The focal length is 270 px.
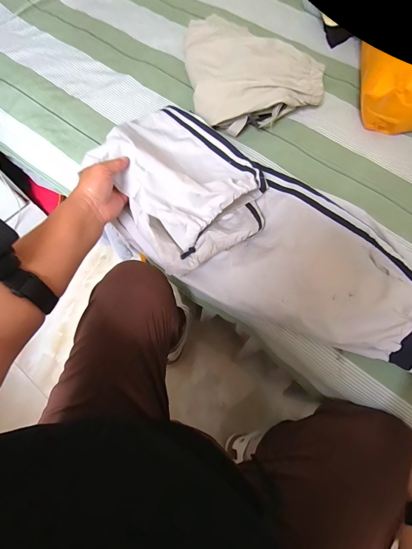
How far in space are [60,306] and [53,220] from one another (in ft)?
1.946

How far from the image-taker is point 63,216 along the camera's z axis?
1.108 feet

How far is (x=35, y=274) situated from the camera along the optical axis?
0.301 metres

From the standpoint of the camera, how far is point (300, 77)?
0.501m

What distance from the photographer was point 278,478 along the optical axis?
0.390 metres

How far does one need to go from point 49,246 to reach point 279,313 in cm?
31.6

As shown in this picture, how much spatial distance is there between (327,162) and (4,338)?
0.568 meters

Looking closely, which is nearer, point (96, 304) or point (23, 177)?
point (96, 304)

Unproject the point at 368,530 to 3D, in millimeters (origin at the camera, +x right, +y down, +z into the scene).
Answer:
(193, 304, 325)

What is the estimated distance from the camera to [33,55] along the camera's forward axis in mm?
617

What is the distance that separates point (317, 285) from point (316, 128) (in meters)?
0.351

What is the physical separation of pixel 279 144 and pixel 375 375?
43.2cm

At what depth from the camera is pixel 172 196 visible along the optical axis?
0.402 meters

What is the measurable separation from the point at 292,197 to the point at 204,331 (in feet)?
1.670

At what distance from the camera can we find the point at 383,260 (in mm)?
410

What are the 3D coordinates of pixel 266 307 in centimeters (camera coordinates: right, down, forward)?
(9.0, 4.9, 40.6)

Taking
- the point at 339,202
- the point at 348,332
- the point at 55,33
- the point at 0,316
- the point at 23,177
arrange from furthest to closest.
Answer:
the point at 23,177
the point at 55,33
the point at 339,202
the point at 348,332
the point at 0,316

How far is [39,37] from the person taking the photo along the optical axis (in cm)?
63.9

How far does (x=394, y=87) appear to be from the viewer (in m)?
0.443

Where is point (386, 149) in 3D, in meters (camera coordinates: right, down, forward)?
(0.347, -0.240, 0.527)

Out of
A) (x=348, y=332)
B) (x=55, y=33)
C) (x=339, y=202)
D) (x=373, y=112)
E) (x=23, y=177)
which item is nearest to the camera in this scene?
(x=348, y=332)

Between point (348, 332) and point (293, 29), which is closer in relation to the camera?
point (348, 332)
